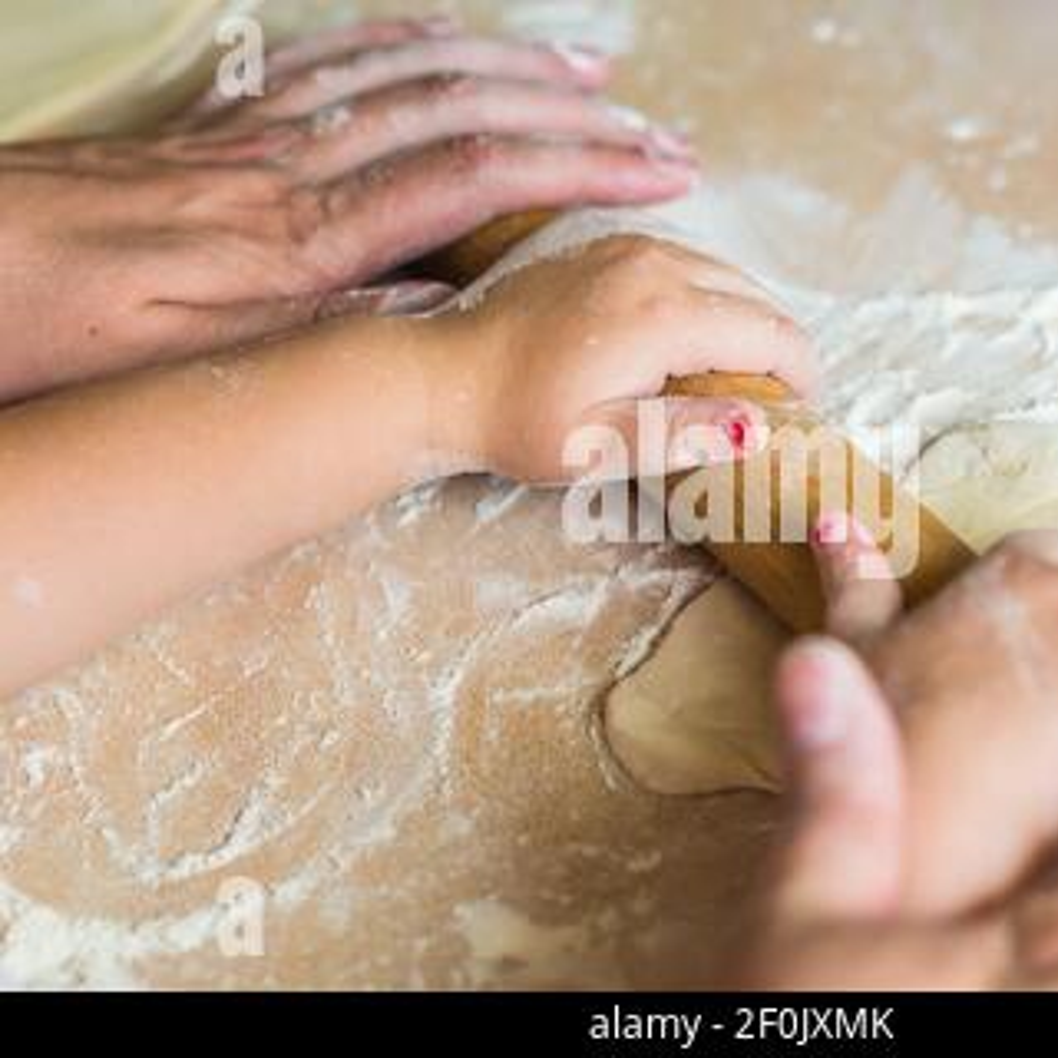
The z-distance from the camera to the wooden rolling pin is 29.3 inches.
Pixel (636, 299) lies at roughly 30.6 inches from the camera.
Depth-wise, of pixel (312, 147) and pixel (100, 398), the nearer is pixel (100, 398).
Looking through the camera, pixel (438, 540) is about 31.1 inches away.
